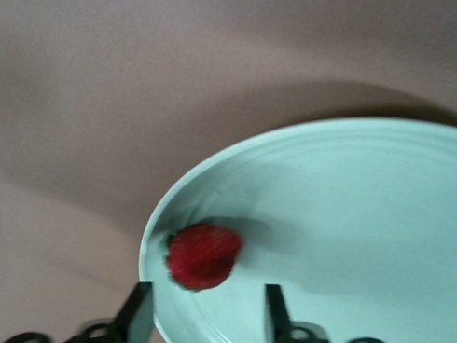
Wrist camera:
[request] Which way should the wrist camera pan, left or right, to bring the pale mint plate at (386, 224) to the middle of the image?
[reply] Right
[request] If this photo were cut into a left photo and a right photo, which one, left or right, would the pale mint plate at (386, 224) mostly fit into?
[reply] Right
